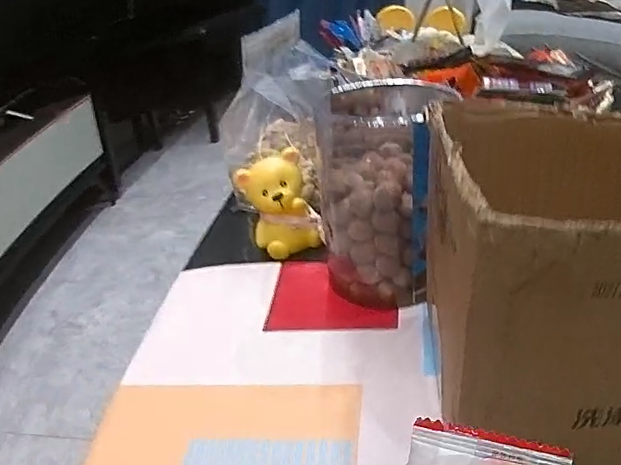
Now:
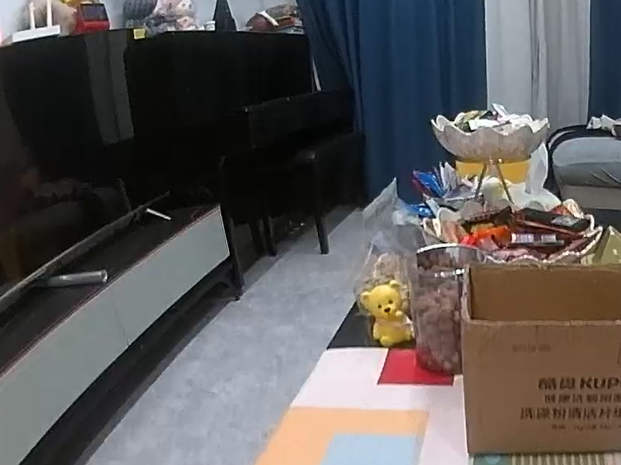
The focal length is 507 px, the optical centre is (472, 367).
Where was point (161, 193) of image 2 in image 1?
[24, 90]
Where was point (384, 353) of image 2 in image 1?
[274, 272]
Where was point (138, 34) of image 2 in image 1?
out of view
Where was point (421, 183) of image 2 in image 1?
[332, 35]
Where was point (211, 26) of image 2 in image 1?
out of view
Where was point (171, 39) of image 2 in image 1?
out of view
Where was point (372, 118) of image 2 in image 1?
out of view
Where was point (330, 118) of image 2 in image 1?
out of view
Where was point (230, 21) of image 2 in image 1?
out of view
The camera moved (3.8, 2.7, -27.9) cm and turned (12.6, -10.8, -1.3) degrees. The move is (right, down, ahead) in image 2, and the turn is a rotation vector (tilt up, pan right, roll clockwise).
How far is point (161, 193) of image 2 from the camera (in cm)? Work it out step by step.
In image 1: (24, 90)
Lens distortion: too large to triangulate
Estimated depth: about 165.6 cm
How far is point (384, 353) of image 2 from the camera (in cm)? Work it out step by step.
In image 1: (274, 272)
Lens distortion: too large to triangulate
Estimated depth: about 69.3 cm
